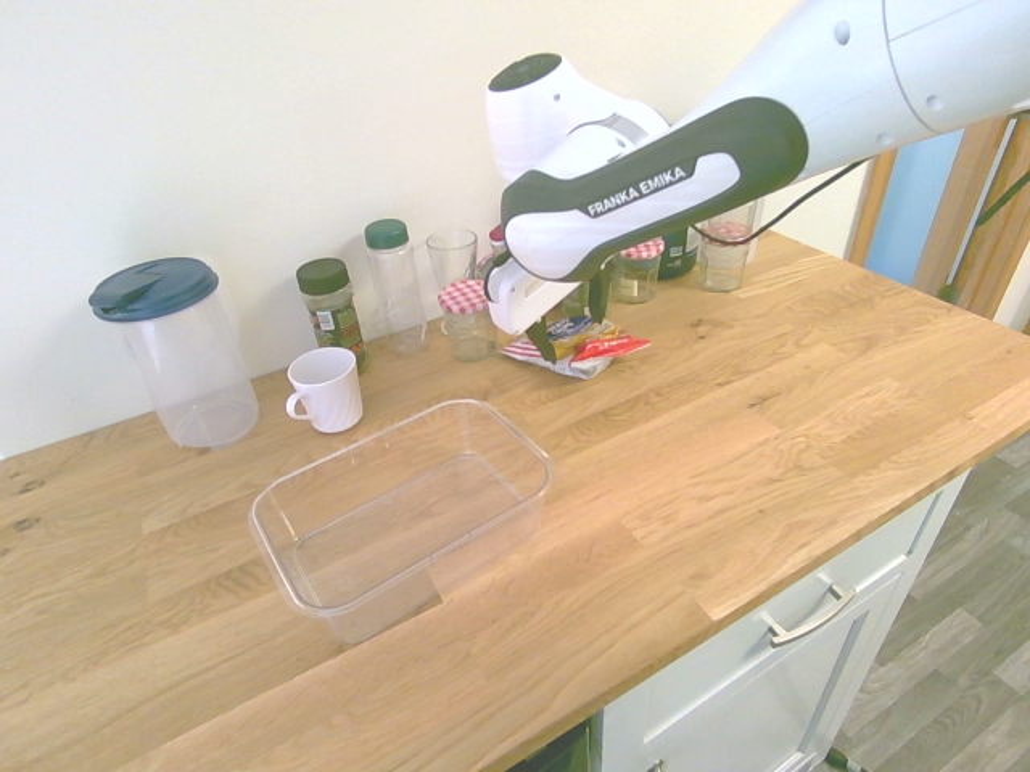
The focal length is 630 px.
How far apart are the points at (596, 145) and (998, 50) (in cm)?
26.9
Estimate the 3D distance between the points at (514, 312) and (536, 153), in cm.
17.2
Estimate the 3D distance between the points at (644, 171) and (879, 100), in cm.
13.3
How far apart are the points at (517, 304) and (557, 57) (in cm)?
23.7
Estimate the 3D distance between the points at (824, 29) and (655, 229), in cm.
14.5
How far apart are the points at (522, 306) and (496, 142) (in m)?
0.173
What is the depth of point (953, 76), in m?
0.302
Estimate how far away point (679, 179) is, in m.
0.396
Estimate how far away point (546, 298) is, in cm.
69.6
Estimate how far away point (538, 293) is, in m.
0.682
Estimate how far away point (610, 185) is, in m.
0.428
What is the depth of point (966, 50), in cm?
29.2
